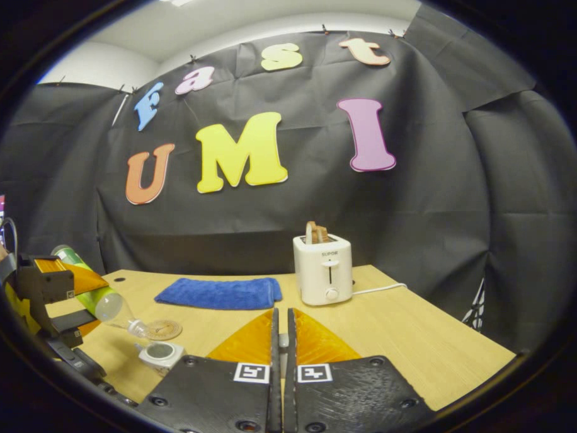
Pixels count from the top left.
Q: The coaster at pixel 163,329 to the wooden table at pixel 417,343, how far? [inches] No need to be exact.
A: 20 inches
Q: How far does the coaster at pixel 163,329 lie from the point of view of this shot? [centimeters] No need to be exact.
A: 32 centimeters
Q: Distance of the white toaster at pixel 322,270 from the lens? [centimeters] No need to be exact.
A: 44 centimeters
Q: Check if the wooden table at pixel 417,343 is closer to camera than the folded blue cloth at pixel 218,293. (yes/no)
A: yes
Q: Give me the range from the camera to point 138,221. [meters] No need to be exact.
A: 0.82 meters
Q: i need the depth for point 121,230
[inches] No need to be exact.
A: 33 inches
